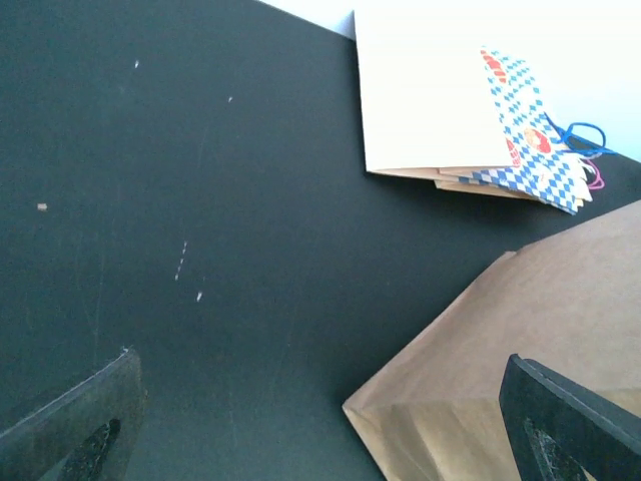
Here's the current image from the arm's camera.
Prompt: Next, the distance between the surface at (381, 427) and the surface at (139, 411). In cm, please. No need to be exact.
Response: about 18 cm

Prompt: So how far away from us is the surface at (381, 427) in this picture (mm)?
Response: about 242 mm

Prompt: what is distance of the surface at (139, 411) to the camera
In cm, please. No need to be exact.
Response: about 9 cm

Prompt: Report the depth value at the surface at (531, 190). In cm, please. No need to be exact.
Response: about 44 cm

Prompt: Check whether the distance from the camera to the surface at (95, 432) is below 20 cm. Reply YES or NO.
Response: YES

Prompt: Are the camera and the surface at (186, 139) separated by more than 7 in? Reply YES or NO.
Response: YES

